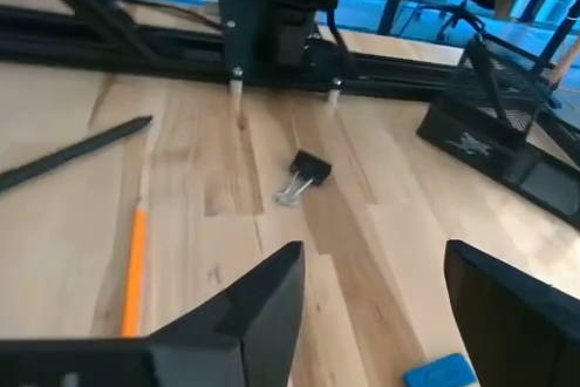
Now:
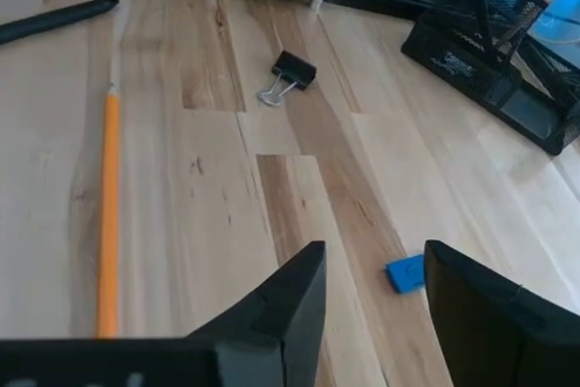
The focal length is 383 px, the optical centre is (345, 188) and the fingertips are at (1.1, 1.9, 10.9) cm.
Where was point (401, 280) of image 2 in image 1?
out of view
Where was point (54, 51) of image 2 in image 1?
[93, 170]
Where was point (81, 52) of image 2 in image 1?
[116, 170]
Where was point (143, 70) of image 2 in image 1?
[170, 182]
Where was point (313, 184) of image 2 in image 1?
[328, 287]
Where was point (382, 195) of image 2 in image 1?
[400, 294]
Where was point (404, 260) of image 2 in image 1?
[424, 367]
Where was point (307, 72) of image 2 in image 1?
[322, 168]
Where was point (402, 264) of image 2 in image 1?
[422, 371]
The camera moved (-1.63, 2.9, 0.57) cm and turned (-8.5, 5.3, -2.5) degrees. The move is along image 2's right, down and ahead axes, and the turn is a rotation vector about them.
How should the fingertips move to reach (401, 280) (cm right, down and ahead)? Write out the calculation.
Same point in image 1: out of view, so can't triangulate
Depth by eye ≈ 23.5 cm
Right of the camera = (x - centre x) * depth / focal length = (401 - 345) * 23.5 / 383 = 3.4 cm
Down from the camera = (y - centre y) * depth / focal length = (280 - 188) * 23.5 / 383 = 5.6 cm
Offset = (right, down, depth) - fingertips = (3.4, 5.6, 23.5) - (1.1, 1.9, 10.9) = (2.3, 3.7, 12.6) cm
Would closing now pinch that exact spot? no
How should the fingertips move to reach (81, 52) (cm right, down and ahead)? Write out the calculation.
Same point in image 1: (116, 170)
Lens distortion: small
Corrected for the turn = (116, 170) rotated by (8.5, -5.3, 2.5) degrees = (62, 97)
Shift in y = 97 - 52 = 45 px
Pixels from centre = 97 - 188 = -91 px
Depth = (focal length * move down - pixels from centre * move ahead) / shift = (383 * 2.9 - (-91) * 0.57) / 45 = (1110.7 - (-51.87)) / 45 = 1162.57 / 45 = 25.8 cm
Right of the camera ≈ -18.1 cm
Down from the camera ≈ -9.3 cm
Offset = (right, down, depth) - fingertips = (-18.1, -9.3, 25.8) - (1.1, 1.9, 10.9) = (-19.2, -11.2, 14.9) cm
Would closing now pinch that exact spot? no
